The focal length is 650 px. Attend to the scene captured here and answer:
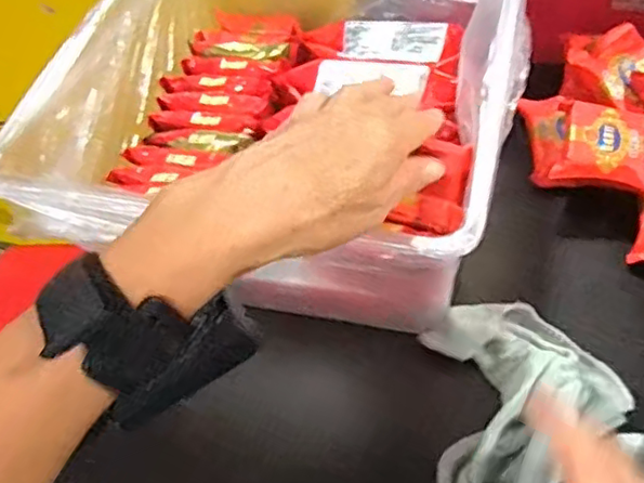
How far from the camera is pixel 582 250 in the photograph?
1.512ft

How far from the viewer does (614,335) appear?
0.432m

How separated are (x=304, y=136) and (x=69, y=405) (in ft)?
0.456

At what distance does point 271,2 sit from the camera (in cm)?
56.6

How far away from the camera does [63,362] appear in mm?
239

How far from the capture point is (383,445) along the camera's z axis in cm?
46.8

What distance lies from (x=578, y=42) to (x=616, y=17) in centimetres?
3.9

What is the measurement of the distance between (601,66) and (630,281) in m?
0.184

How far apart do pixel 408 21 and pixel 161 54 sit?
20.6cm

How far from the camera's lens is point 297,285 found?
0.419 metres

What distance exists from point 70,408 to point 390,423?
10.71 inches

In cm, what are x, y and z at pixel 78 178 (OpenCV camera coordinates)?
(-16.4, -4.4, 45.7)

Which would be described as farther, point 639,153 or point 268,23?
point 268,23

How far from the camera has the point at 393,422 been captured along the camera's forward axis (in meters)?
0.471

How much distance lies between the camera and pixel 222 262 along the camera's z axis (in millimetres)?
252

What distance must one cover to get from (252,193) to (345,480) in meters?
0.279

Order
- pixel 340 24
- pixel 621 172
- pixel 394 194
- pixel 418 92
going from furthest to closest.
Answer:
pixel 340 24
pixel 418 92
pixel 621 172
pixel 394 194

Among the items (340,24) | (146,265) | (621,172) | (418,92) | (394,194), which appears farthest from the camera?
(340,24)

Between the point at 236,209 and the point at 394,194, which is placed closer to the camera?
the point at 236,209

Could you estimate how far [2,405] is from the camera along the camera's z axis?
0.232 meters

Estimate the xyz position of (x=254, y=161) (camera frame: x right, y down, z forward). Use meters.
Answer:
(-0.027, -0.033, 0.269)

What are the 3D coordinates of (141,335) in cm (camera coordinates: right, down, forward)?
(-6.5, 3.4, 24.7)
